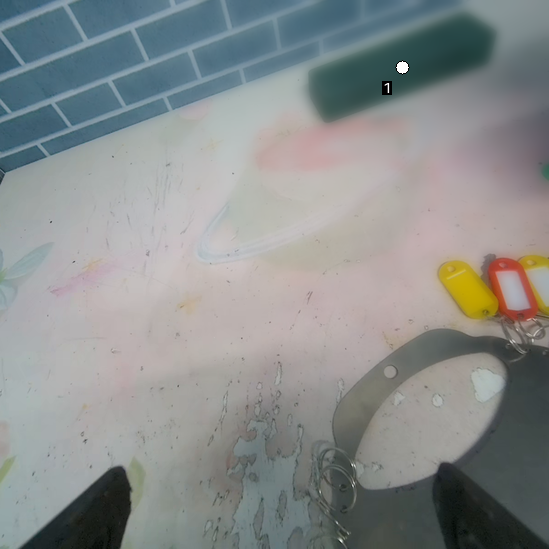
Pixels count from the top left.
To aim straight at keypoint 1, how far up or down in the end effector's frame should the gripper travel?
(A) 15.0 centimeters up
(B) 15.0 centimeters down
A

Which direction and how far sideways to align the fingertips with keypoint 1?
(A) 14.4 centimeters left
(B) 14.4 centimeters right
B

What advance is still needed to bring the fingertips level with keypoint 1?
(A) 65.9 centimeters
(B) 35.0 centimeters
B

